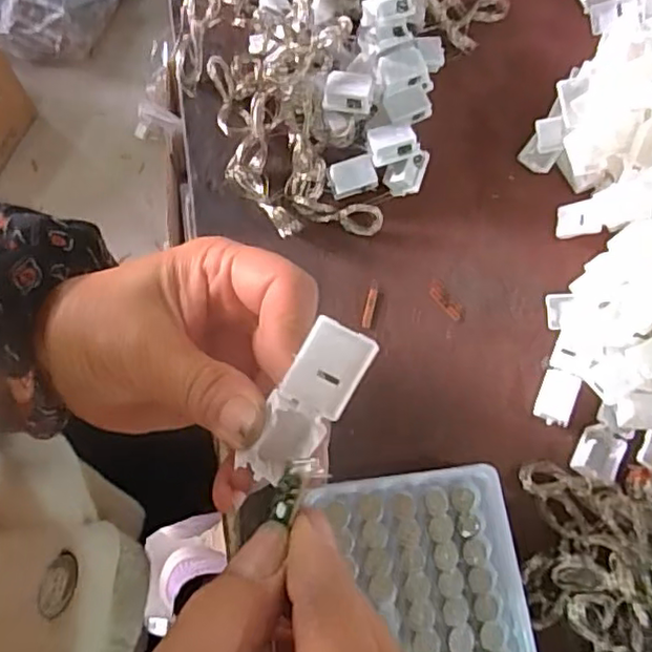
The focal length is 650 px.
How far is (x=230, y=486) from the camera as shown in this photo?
215 mm

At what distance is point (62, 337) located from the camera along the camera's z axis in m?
0.232

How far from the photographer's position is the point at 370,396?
35.2cm

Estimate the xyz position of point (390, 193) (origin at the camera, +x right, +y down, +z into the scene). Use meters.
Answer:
(0.037, -0.079, 0.376)

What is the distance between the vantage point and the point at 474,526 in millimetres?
324

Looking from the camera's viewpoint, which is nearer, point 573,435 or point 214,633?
point 214,633

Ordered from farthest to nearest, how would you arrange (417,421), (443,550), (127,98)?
(127,98) > (417,421) > (443,550)

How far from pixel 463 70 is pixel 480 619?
307 mm

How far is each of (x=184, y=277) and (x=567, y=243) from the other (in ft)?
0.810

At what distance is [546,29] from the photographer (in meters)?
0.417

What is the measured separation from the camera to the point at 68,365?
0.230 m

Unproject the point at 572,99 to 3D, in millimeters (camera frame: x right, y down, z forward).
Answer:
(141, -131, 366)

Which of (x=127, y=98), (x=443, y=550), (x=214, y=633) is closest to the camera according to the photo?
(x=214, y=633)

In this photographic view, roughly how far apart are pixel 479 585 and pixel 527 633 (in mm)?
37

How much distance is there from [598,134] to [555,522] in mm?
208

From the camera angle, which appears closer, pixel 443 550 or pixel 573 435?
pixel 443 550

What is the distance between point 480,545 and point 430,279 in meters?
0.139

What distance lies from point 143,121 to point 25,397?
0.956 meters

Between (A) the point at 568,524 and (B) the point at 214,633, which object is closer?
(B) the point at 214,633

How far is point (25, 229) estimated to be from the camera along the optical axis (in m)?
0.247

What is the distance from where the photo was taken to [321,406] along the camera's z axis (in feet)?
0.651

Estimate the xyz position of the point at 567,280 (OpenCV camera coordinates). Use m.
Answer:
(0.136, -0.028, 0.377)

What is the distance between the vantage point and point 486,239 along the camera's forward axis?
15.09 inches
